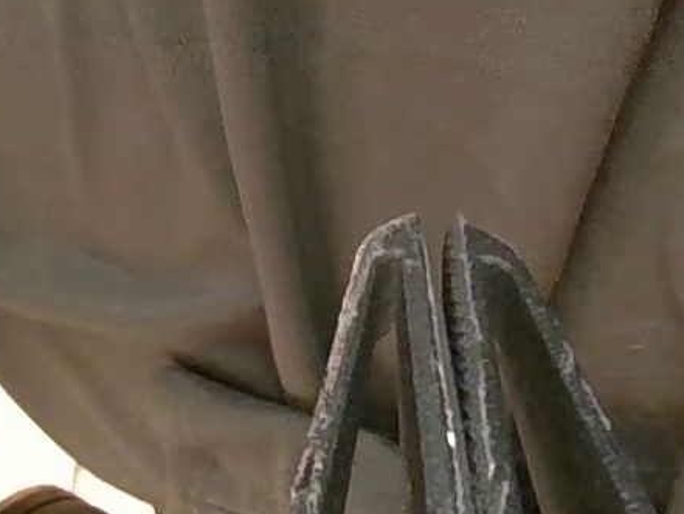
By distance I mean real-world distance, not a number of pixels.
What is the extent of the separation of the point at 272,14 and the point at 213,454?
4.28 inches

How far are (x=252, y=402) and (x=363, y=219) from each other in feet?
0.19

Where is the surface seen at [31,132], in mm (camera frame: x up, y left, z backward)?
(32, 80, -261)

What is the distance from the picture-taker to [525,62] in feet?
0.55

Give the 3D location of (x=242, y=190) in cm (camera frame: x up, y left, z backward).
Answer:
(1.4, 2.0, -20.5)

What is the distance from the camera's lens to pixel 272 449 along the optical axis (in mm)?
226

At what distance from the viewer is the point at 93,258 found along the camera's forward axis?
0.870 ft

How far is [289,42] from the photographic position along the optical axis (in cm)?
19.3

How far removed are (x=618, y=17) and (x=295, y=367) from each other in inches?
4.06

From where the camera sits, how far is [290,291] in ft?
0.69

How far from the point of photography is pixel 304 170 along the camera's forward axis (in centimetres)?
20.3

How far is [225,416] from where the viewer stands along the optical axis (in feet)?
0.77

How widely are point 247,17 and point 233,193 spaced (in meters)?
0.04

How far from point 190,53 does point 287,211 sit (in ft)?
0.13

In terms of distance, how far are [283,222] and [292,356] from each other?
1.20 inches

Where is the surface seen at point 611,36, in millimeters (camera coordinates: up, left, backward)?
(34, -42, -155)

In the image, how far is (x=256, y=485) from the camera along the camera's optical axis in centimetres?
23.3

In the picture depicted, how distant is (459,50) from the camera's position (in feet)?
0.58
